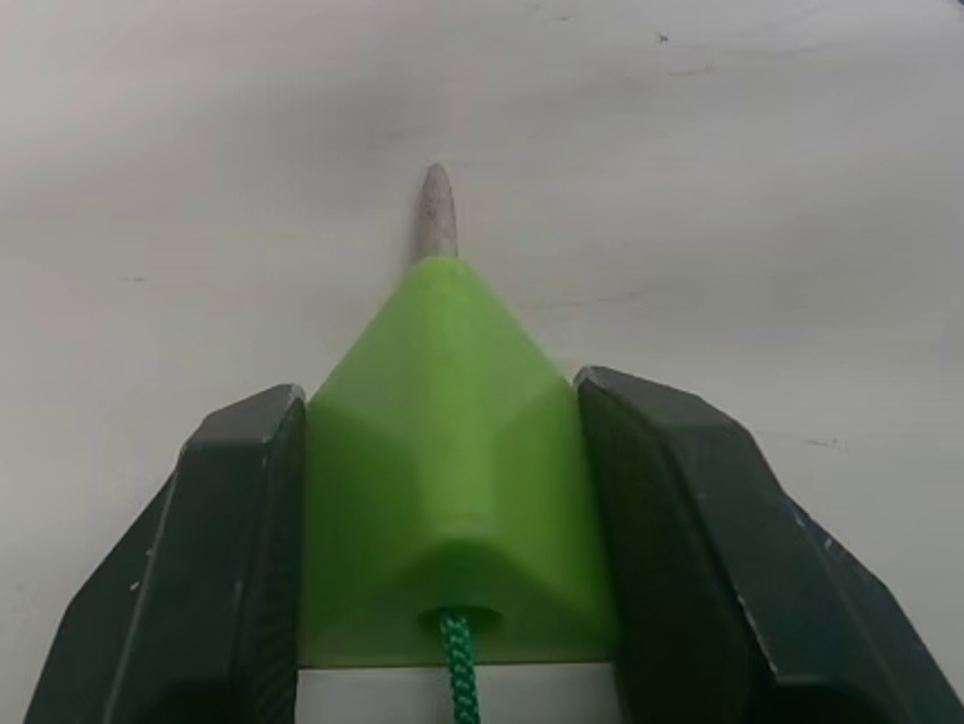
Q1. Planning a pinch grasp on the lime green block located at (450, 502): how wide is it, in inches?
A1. 1.1 inches

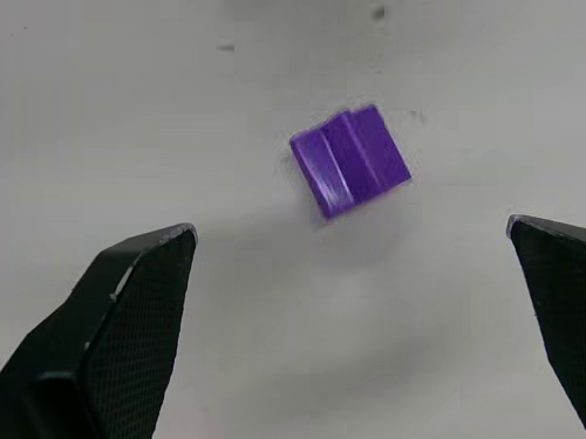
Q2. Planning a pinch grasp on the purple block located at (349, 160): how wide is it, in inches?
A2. 1.2 inches

